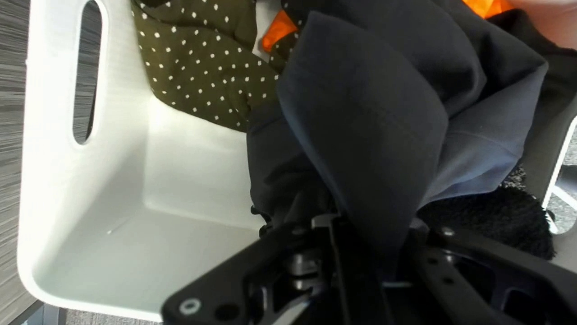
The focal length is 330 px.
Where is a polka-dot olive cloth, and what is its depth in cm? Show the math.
Pixel: (203, 67)
Endpoints: (144, 65), (272, 65)
Size in pixels = 272 - 144 = 128 px
Real size ≈ 10.9 cm
Distance from the camera = focal length × real size / size in pixels = 330 × 10.9 / 128 = 28.1 cm
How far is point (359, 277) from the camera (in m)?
0.09
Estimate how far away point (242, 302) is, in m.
0.09
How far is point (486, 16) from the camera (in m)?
0.26
